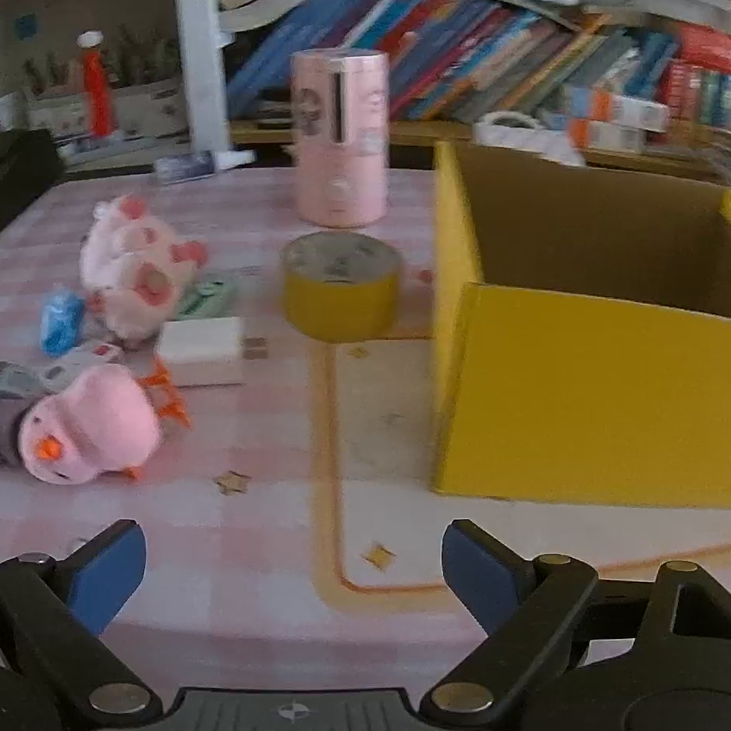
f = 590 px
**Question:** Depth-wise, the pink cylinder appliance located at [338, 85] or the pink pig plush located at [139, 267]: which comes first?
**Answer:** pink pig plush

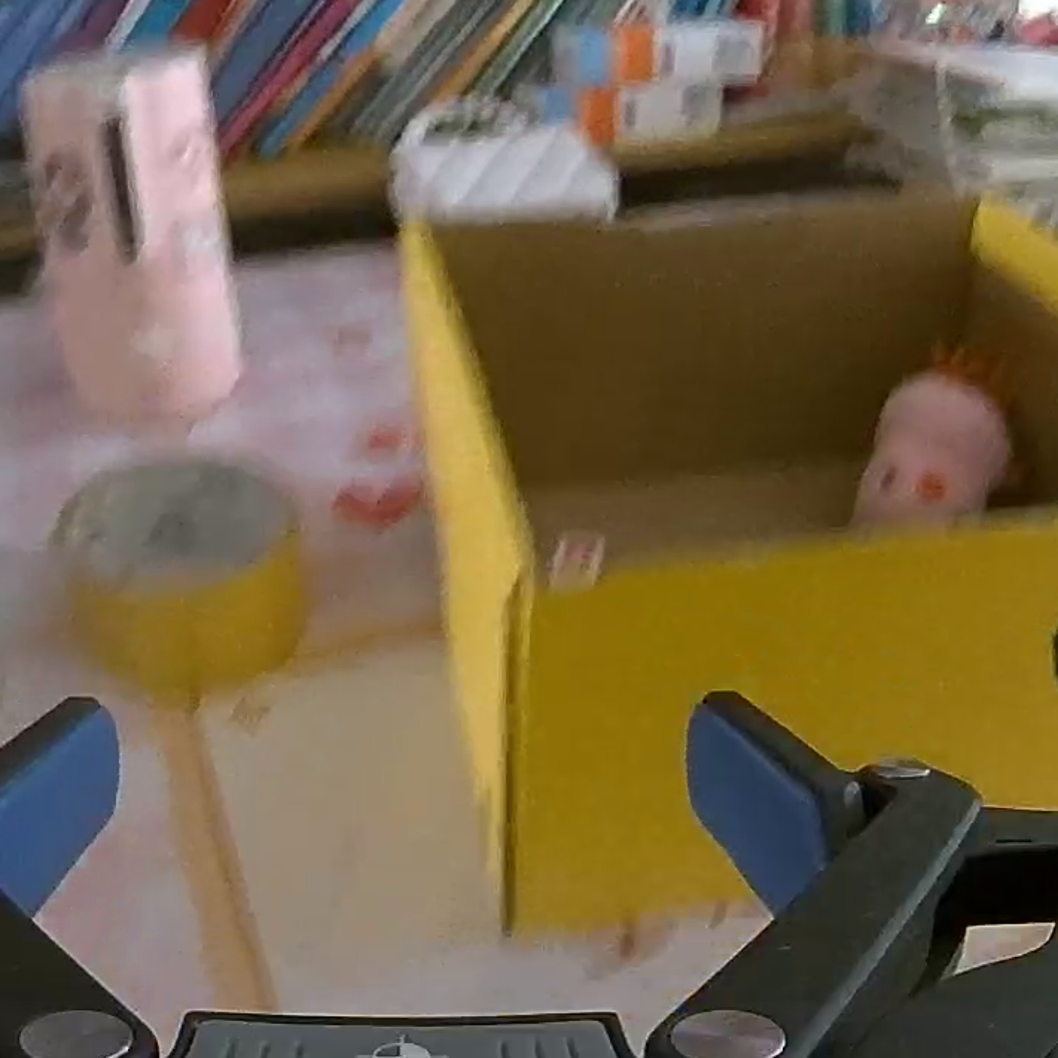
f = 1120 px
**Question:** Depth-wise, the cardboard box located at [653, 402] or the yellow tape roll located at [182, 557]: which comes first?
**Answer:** yellow tape roll

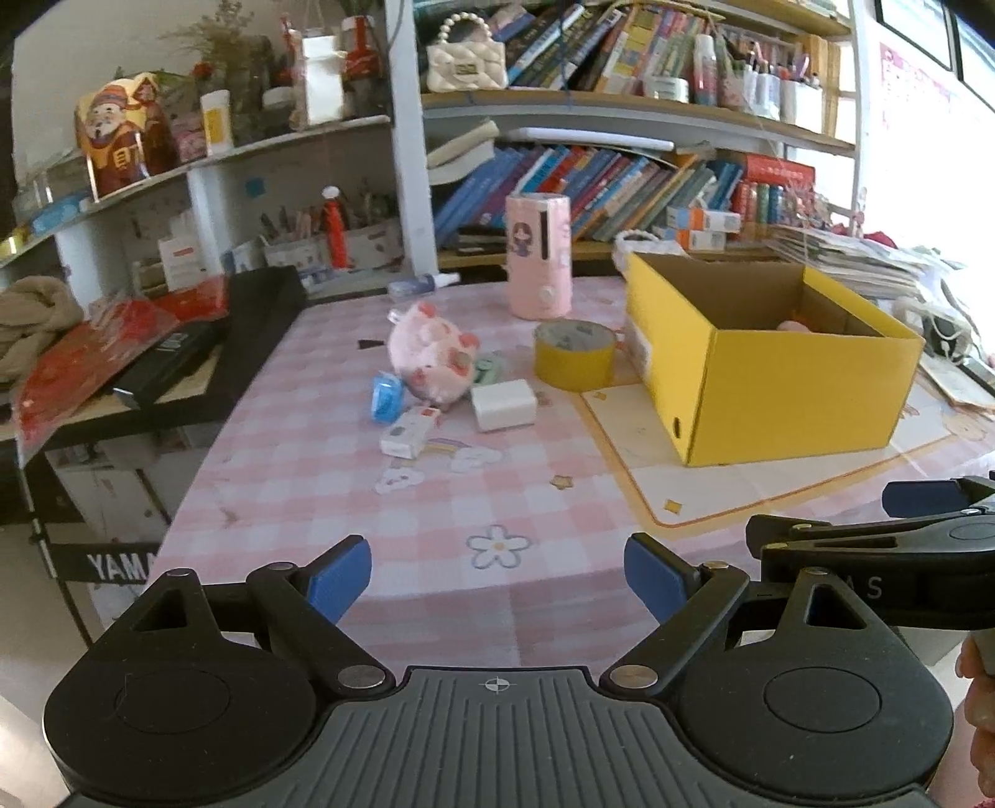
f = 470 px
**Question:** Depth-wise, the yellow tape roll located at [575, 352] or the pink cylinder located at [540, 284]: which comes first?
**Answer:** yellow tape roll

